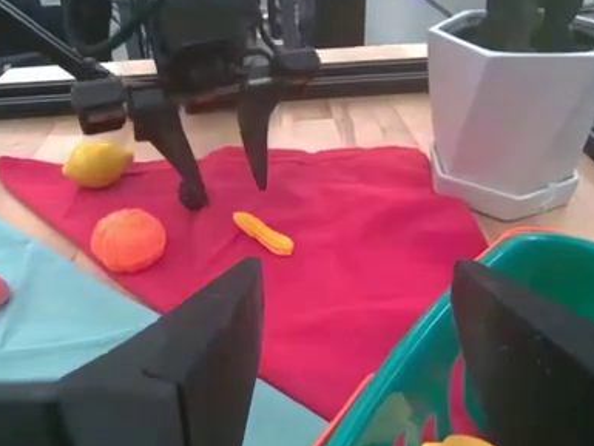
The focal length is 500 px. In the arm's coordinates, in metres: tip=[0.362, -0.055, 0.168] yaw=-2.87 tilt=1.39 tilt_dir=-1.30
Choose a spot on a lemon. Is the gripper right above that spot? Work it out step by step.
Lemon: at (97, 162)
Going straight down, the gripper lands: below the picture
Gap right in the picture ≈ -0.201 m
Gap up in the picture ≈ 0.326 m
Picture right, in the arm's axes = (cos(yaw), sin(yaw)) = (cos(-2.87), sin(-2.87)) = (-0.963, -0.268)
Picture up, in the arm's axes = (-sin(yaw), cos(yaw)) = (0.268, -0.963)
Move = gap right · picture right + gap up · picture up = -0.201 · (-0.963, -0.268) + 0.326 · (0.268, -0.963) = (0.281, -0.260) m
Target = tip + move = (0.362, -0.055) + (0.281, -0.260) = (0.643, -0.315) m
Distance to move = √(0.281² + (-0.260)²) = 0.383 m
Lined up (within 0.02 m)? 0.383 ≥ 0.02, so no
